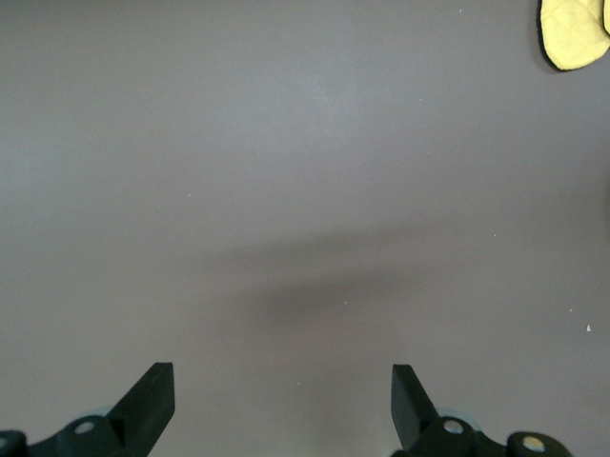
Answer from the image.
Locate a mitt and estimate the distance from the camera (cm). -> column 573, row 33, 49 cm
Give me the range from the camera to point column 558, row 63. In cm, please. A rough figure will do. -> 51 cm.
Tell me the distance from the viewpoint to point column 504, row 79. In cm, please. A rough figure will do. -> 52 cm.
